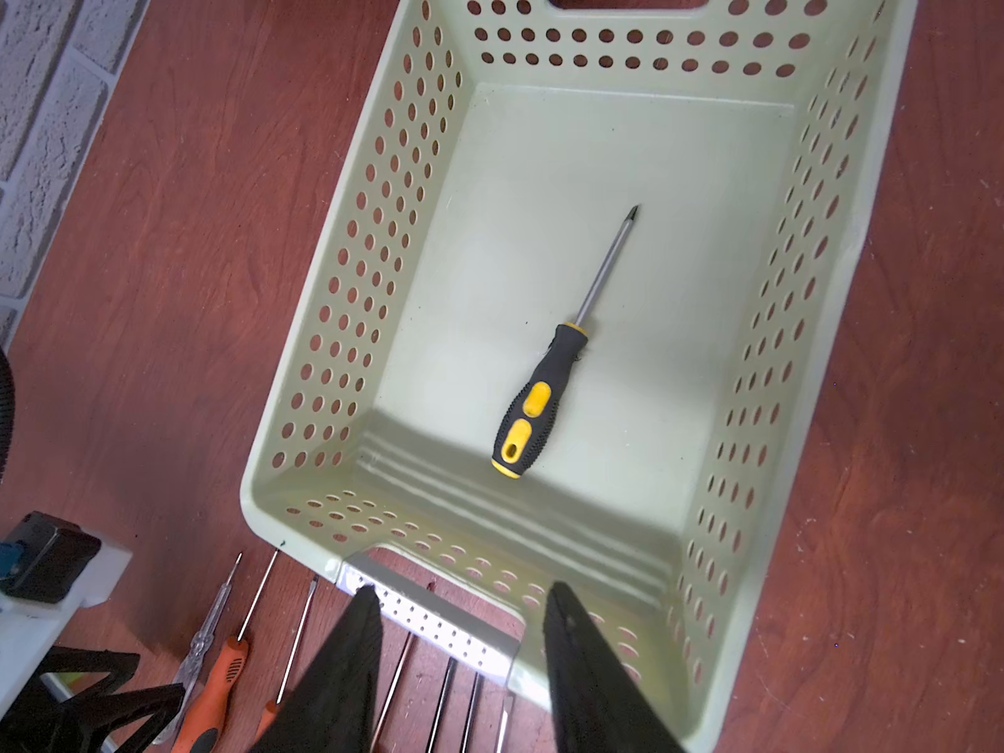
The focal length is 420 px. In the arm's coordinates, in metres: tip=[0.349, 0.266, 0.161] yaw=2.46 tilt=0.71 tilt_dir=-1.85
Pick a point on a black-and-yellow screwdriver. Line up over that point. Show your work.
Black-and-yellow screwdriver: pixel (529, 405)
Where the gripper would land: (558, 520)
Gap right in the image ≈ -0.011 m
Gap up in the image ≈ 0.058 m
Image right, in the arm's axes = (cos(yaw), sin(yaw)) = (cos(2.46), sin(2.46)) = (-0.777, 0.630)
Image up, in the arm's axes = (-sin(yaw), cos(yaw)) = (-0.630, -0.777)
Move = gap right × image right + gap up × image up = -0.011 × (-0.777, 0.630) + 0.058 × (-0.630, -0.777) = (-0.028, -0.052) m
Goal = tip + move = (0.349, 0.266) + (-0.028, -0.052) = (0.321, 0.214) m
Length of the move = √((-0.028)² + (-0.052)²) = 0.059 m
Already lined up (within 0.02 m)? 0.059 ≥ 0.02, so no
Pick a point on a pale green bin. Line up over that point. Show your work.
Pale green bin: pixel (380, 228)
Where the gripper would land: (558, 520)
Gap right in the image ≈ -0.090 m
Gap up in the image ≈ 0.151 m
Image right, in the arm's axes = (cos(yaw), sin(yaw)) = (cos(2.46), sin(2.46)) = (-0.777, 0.630)
Image up, in the arm's axes = (-sin(yaw), cos(yaw)) = (-0.630, -0.777)
Move = gap right × image right + gap up × image up = -0.090 × (-0.777, 0.630) + 0.151 × (-0.630, -0.777) = (-0.025, -0.174) m
Goal = tip + move = (0.349, 0.266) + (-0.025, -0.174) = (0.324, 0.092) m
Length of the move = √((-0.025)² + (-0.174)²) = 0.176 m
Already lined up (within 0.02 m)? 0.176 ≥ 0.02, so no
